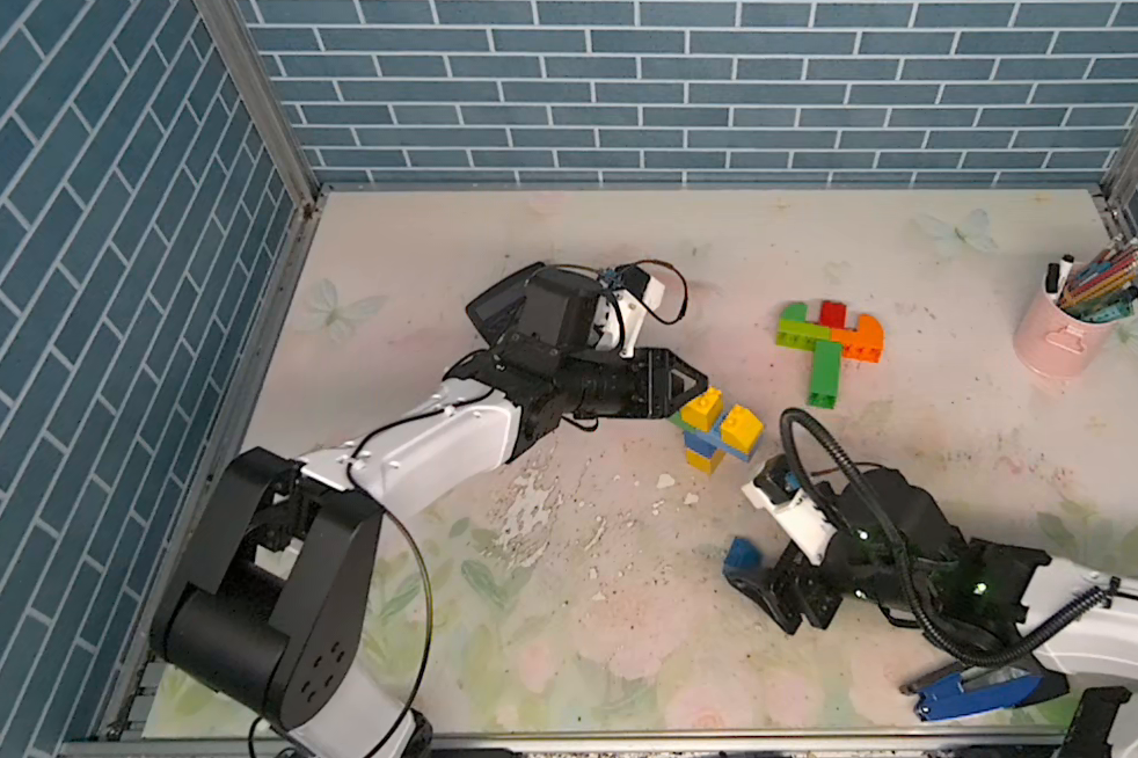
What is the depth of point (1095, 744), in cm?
65.4
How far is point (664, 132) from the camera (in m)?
1.196
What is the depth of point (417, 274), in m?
1.132
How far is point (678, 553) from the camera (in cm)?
89.5
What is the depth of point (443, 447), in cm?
57.5
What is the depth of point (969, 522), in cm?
92.1
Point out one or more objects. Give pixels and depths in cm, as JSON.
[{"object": "orange long lego brick", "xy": [866, 343], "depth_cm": 104.3}, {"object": "lime long lego brick", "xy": [797, 335], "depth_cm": 105.9}, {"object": "pink pencil cup", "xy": [1058, 343], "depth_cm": 98.3}, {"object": "coloured pencils bundle", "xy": [1099, 289], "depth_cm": 97.0}]
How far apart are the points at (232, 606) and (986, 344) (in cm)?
88.1
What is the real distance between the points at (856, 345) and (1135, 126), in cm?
53.2
